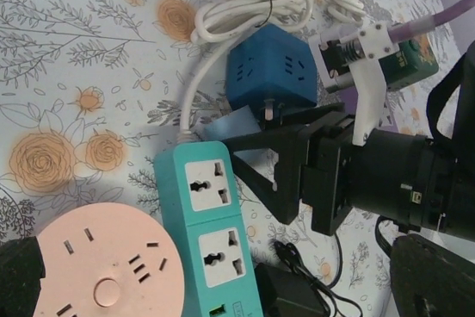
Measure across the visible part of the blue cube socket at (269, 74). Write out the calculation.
True size: about 7.1 cm
Edge pixels: (259, 29), (277, 110)
Apparent size = sqrt((277 - 259)^2 + (110 - 29)^2) = 83 px
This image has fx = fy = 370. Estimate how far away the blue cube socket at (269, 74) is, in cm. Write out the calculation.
Distance = focal length * true size / apparent size = 370 * 7.1 / 83 = 31.7 cm
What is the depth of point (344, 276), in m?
0.357
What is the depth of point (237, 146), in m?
0.282
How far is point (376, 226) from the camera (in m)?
0.384
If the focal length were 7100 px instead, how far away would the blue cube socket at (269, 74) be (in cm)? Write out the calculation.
Distance = focal length * true size / apparent size = 7100 * 7.1 / 83 = 607.3 cm
